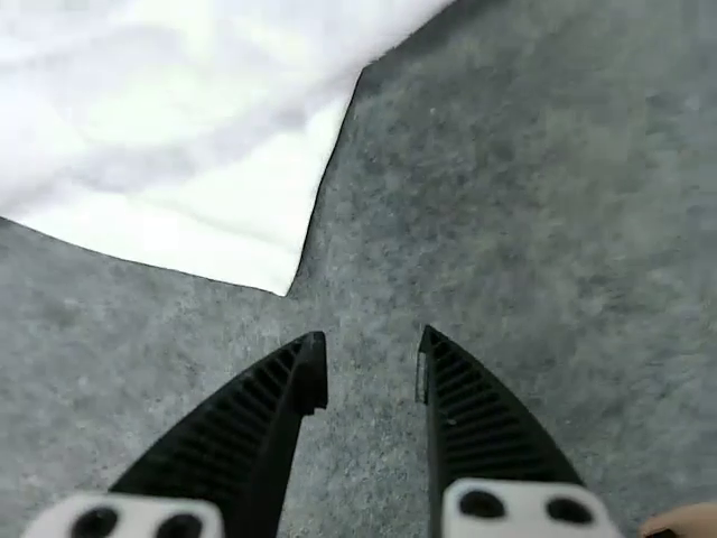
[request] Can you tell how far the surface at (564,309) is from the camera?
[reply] It's 0.199 metres away.
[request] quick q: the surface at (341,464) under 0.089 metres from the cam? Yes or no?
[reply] No.
